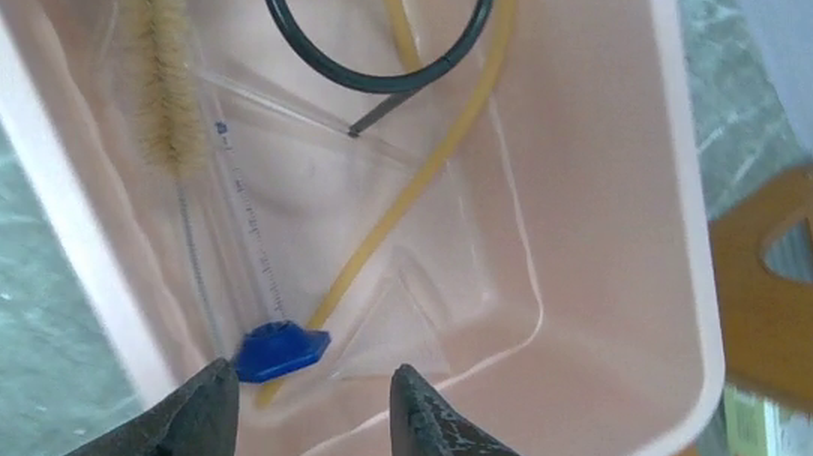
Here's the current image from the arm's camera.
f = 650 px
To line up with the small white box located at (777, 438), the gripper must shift right.
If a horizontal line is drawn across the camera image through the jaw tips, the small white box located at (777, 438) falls below it.
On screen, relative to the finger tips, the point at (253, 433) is lower.
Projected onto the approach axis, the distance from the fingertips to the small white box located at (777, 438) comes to 12.3 centimetres.
